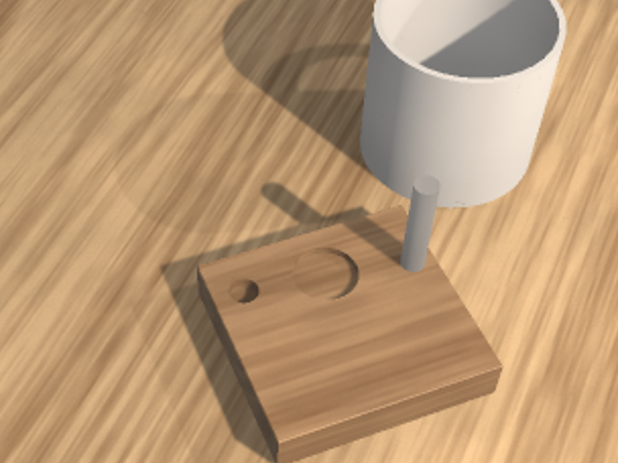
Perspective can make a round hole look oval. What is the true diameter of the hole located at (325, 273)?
0.029 m.
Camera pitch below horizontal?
49 deg.
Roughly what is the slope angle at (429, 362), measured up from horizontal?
0 deg.
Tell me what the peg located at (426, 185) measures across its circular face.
0.011 m.
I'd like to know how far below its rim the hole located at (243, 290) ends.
0.007 m.
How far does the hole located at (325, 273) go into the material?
0.004 m.
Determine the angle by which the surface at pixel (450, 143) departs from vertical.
0 deg.
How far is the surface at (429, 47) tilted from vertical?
0 deg.
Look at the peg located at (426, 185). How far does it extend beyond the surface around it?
0.049 m.
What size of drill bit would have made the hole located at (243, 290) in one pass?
0.013 m.
